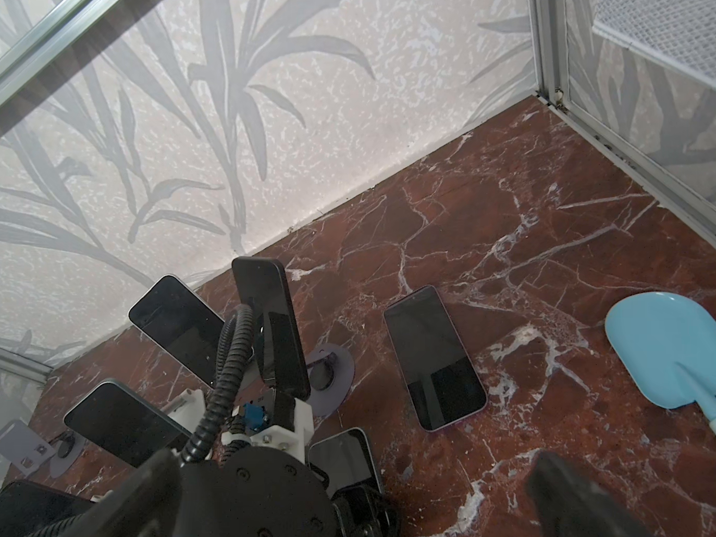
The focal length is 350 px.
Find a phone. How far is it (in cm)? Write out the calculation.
Position in the image: (448, 397)
Opposite edges: (400, 299), (458, 420)
Span in the image = √((458 - 400)² + (420 - 299)²) = 134 px
Actual span ≈ 14.1 cm
Depth = focal length × actual span / span in the image = 350 × 14.1 / 134 = 36.8 cm
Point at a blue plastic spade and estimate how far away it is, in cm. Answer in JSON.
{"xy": [684, 364], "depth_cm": 27.0}
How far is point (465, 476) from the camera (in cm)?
31.2
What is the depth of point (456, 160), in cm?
53.4
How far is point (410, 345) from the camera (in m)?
0.40
